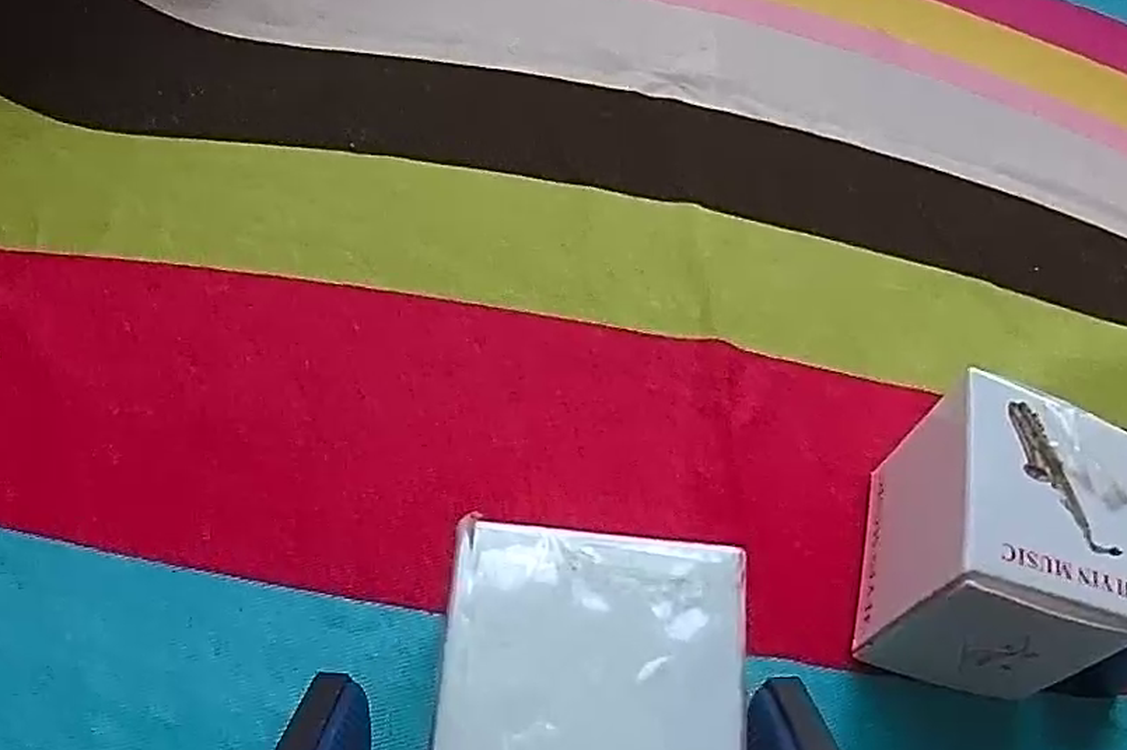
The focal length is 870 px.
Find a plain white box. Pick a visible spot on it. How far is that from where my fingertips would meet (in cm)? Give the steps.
Where the fingertips would meet: at (550, 692), depth ≈ 13.1 cm
Plain white box: at (594, 656), depth ≈ 10.3 cm
Ahead = object depth - fingertip depth = 10.3 - 13.1 = -2.8 cm
Right of the fingertips ≈ 0.5 cm
Down from the fingertips ≈ -1.2 cm
Straight-line distance = √(ahead² + right² + down²) = √((-2.8)² + 0.5² + (-1.2)²) = 3.1 cm
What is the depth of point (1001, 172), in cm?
23.3
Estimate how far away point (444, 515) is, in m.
0.15
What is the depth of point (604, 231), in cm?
19.0
